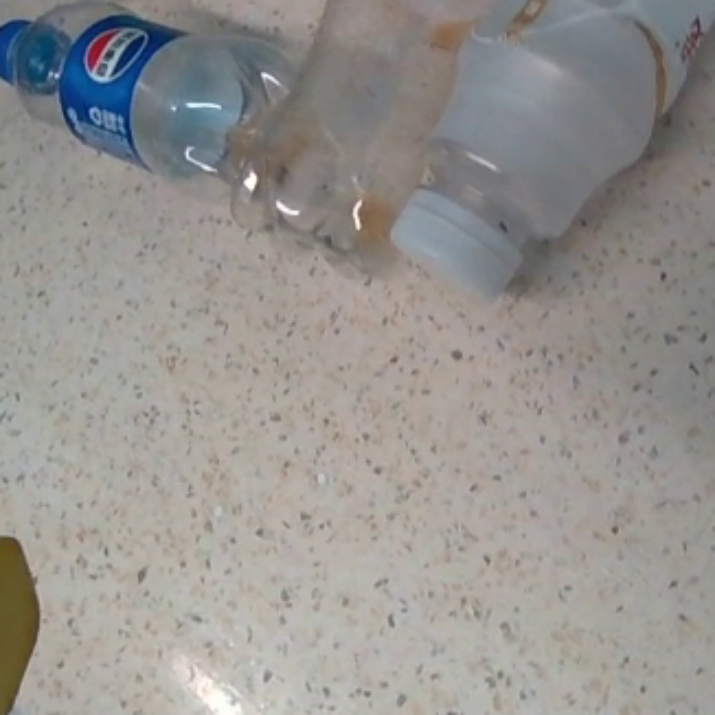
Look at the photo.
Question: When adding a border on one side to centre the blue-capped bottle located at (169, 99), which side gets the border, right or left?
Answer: Left.

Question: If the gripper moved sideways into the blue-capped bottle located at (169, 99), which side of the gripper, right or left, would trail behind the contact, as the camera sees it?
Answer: Right.

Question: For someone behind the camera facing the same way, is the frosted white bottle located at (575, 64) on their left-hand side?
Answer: No.

